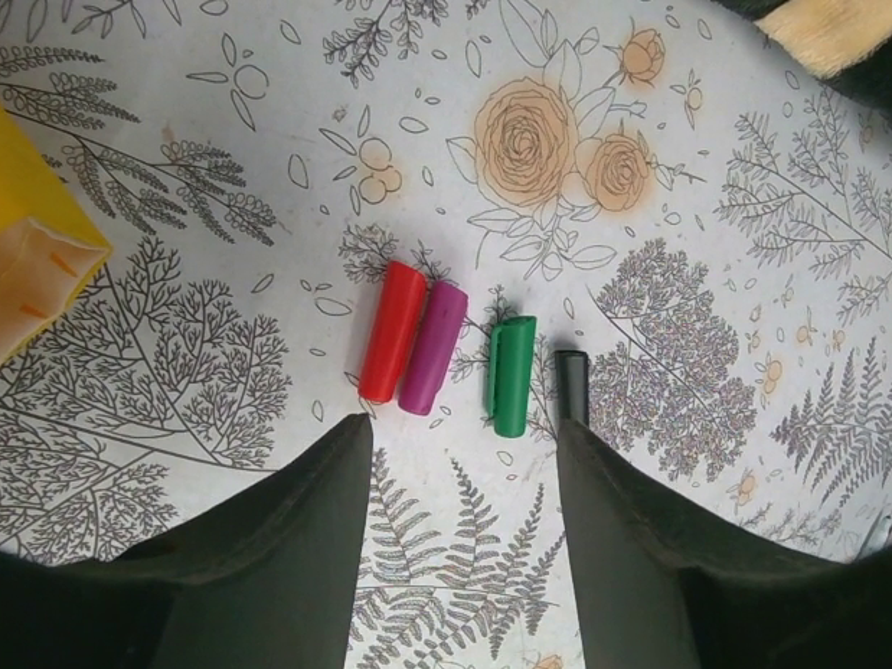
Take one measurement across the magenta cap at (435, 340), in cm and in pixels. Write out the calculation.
True size ≈ 4.1 cm
Opposite edges: (413, 413), (453, 285)
Apparent size = √((453 - 413)² + (413 - 285)²) = 134 px
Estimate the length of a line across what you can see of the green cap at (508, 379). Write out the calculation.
True size ≈ 4.1 cm
Opposite edges: (503, 435), (514, 318)
Apparent size = √((514 - 503)² + (435 - 318)²) = 118 px
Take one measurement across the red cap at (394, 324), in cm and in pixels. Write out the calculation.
True size ≈ 4.1 cm
Opposite edges: (375, 401), (410, 267)
Apparent size = √((410 - 375)² + (401 - 267)²) = 138 px
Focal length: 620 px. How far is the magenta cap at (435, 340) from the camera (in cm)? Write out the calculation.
Depth = focal length × true size / apparent size = 620 × 4.1 / 134 = 19.0 cm
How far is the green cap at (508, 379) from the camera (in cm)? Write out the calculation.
Depth = focal length × true size / apparent size = 620 × 4.1 / 118 = 21.5 cm
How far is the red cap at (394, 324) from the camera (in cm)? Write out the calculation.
Depth = focal length × true size / apparent size = 620 × 4.1 / 138 = 18.4 cm
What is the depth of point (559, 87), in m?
0.20
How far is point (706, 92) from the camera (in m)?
0.23
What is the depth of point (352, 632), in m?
0.21
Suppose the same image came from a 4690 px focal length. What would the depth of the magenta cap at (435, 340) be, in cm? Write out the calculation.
Depth = focal length × true size / apparent size = 4690 × 4.1 / 134 = 143.5 cm
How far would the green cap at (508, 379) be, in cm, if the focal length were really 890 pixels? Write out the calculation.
Depth = focal length × true size / apparent size = 890 × 4.1 / 118 = 30.9 cm
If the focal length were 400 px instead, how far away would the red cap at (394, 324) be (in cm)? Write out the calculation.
Depth = focal length × true size / apparent size = 400 × 4.1 / 138 = 11.9 cm
